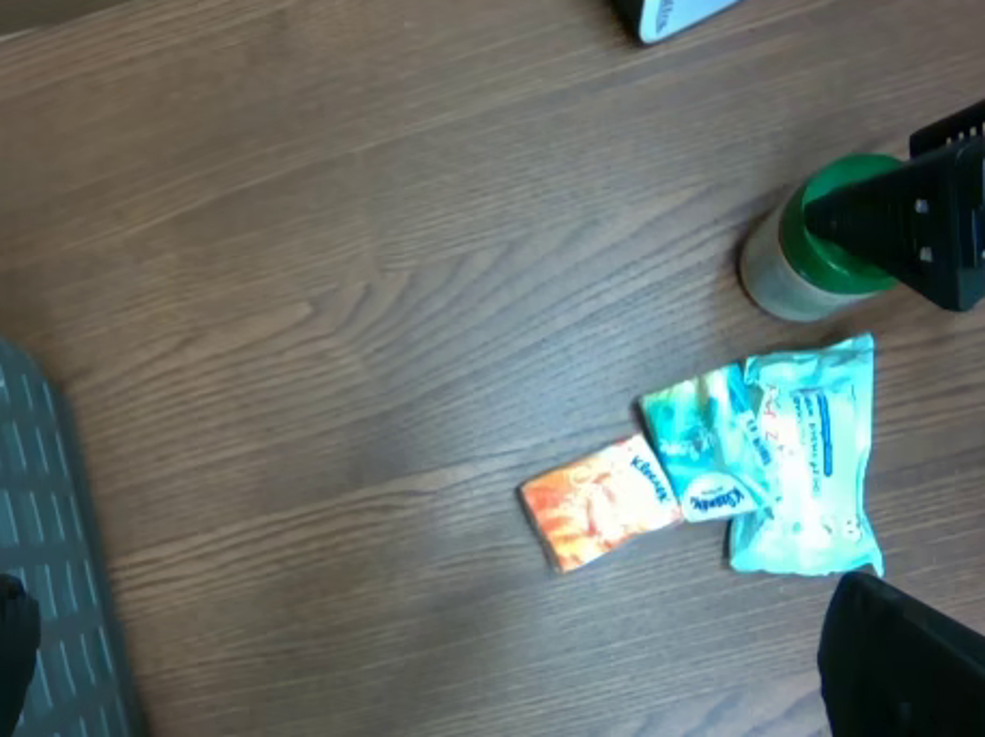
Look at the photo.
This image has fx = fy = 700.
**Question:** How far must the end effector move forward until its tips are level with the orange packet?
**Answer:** about 235 mm

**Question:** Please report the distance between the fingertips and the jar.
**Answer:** about 338 mm

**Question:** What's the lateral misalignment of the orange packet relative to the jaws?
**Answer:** right by 106 mm

